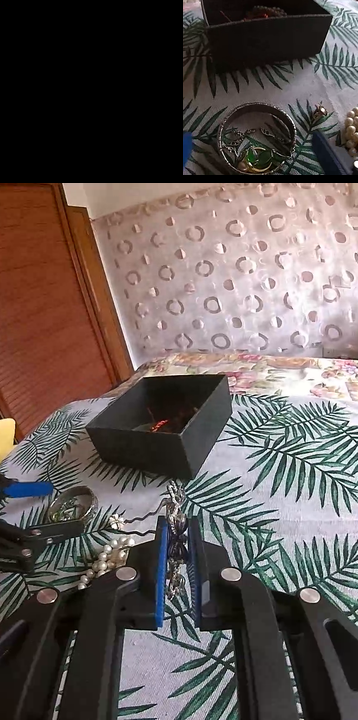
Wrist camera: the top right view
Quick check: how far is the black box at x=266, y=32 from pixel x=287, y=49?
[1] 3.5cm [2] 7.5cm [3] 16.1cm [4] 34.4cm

1

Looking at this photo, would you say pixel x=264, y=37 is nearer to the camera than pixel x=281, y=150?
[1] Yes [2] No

2

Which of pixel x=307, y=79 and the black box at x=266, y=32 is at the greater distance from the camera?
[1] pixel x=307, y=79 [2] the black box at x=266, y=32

1

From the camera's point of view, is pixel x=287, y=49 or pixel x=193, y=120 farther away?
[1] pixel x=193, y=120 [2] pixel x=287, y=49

2

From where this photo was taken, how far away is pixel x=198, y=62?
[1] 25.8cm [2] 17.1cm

2

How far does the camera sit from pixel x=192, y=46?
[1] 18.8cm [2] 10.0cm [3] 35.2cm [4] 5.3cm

1

